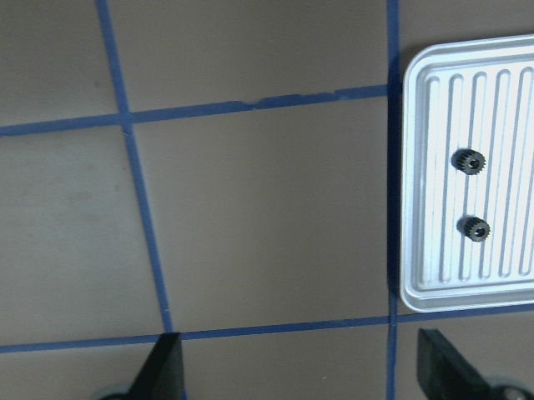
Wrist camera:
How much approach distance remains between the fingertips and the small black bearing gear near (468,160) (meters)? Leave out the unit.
0.203
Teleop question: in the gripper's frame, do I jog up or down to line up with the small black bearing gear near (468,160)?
up
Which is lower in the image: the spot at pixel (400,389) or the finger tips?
the spot at pixel (400,389)
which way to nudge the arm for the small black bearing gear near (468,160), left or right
right
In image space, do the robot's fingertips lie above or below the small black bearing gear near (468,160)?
below
